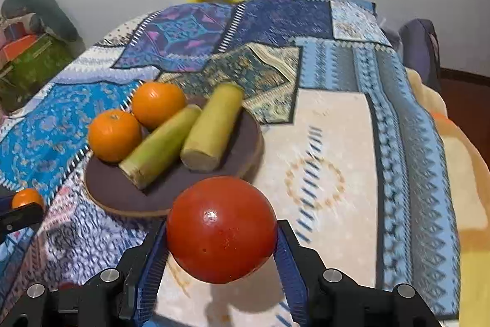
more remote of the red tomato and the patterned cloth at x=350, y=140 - the patterned cloth
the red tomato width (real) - 1.9 inches
